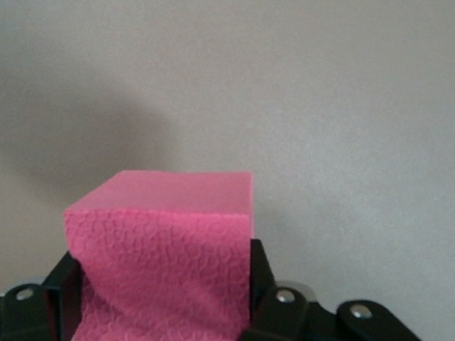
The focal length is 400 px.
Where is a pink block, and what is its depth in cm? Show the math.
Location: (160, 240)
Opposite edges: (83, 266), (249, 266)
Size in the image = 249 - 83 = 166 px
Physical size ≈ 5.3 cm
Depth = focal length × physical size / size in the image = 400 × 5.3 / 166 = 12.8 cm
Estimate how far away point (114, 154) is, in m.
0.26
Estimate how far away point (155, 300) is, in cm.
12.5
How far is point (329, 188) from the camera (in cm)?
27.4
